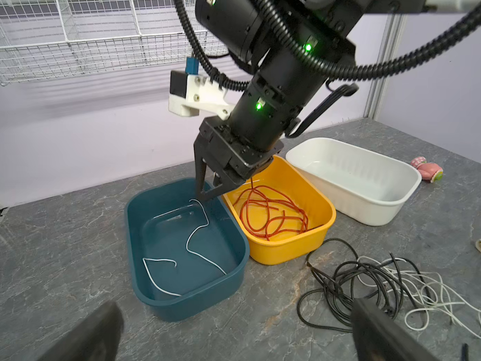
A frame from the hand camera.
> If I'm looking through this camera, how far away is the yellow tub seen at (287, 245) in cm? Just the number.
35.2
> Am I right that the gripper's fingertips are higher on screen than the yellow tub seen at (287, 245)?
no
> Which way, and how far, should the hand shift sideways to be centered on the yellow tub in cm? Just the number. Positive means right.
8.9
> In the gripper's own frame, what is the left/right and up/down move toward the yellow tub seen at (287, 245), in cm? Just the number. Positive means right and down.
(8.9, 15.0)
